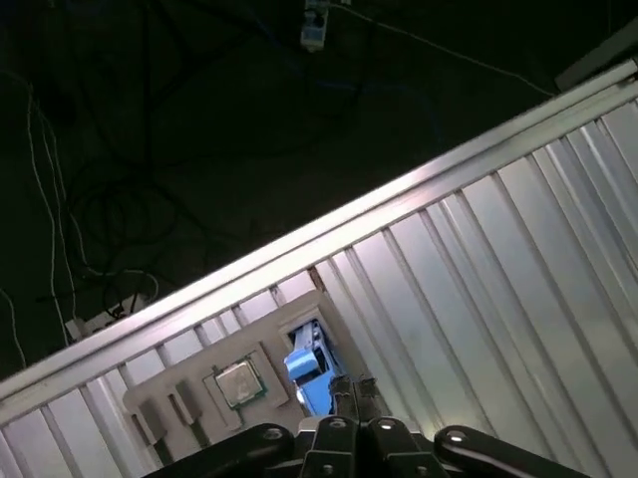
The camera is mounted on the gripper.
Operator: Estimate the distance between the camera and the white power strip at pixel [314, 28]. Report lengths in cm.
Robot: 120.6 cm
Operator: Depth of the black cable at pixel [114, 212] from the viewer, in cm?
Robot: 119.7 cm
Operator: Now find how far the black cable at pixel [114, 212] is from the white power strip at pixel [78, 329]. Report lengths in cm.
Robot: 35.7 cm
